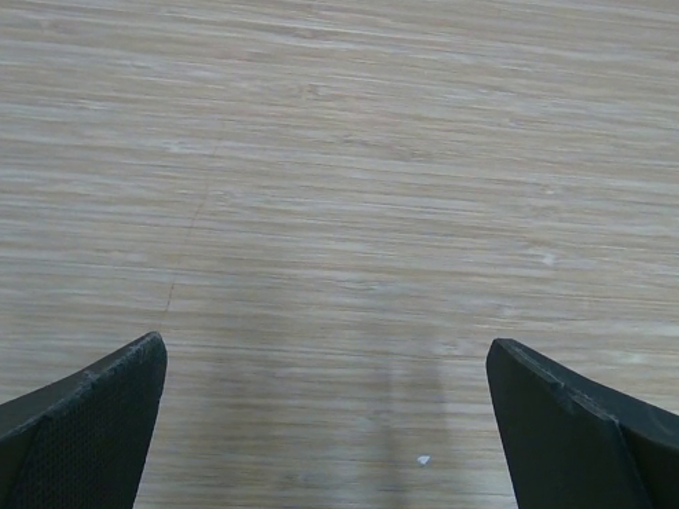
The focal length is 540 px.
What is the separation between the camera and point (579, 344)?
0.205 m

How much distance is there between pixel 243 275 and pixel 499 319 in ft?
0.326

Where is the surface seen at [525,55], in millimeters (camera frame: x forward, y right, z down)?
(269, 92, -97)

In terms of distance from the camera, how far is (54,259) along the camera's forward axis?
0.200 metres

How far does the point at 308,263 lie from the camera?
8.22 inches

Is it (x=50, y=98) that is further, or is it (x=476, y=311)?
(x=50, y=98)

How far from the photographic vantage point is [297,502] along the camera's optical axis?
0.561 ft

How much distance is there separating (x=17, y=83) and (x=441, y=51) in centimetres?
19.0

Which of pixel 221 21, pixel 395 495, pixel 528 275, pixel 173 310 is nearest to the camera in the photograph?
pixel 395 495

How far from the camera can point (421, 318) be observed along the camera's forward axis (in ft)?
0.667

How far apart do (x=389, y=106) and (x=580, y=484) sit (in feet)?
0.614

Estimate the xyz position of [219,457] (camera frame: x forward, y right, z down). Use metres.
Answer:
(0.175, -0.040, 0.067)

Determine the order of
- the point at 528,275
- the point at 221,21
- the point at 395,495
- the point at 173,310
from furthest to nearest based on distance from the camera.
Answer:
the point at 221,21, the point at 528,275, the point at 173,310, the point at 395,495

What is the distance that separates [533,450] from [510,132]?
167mm

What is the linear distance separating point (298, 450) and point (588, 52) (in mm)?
238

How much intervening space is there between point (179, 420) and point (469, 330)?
0.359 feet

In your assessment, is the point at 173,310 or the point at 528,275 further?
the point at 528,275

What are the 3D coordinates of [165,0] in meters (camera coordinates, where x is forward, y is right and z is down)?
(0.262, -0.082, -0.120)

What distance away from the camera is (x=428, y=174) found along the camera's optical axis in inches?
9.15

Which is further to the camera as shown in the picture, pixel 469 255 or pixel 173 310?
pixel 469 255

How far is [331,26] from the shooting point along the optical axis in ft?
0.867

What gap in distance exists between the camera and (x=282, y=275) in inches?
8.09

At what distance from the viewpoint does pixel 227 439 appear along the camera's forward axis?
0.178 meters
